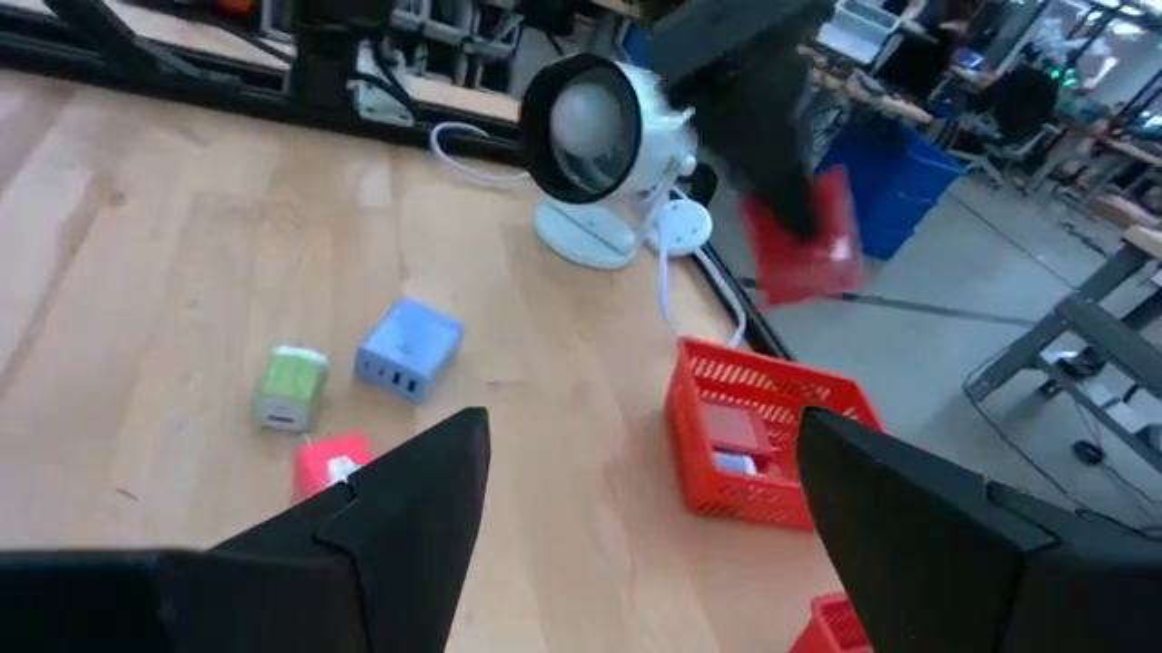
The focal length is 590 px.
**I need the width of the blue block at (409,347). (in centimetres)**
I'd say 4.5 cm.

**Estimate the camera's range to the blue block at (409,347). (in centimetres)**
34.0 cm, roughly.

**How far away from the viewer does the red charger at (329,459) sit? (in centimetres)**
Around 26.3 cm.

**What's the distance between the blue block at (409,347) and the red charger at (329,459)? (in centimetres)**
Estimated: 9.2 cm.

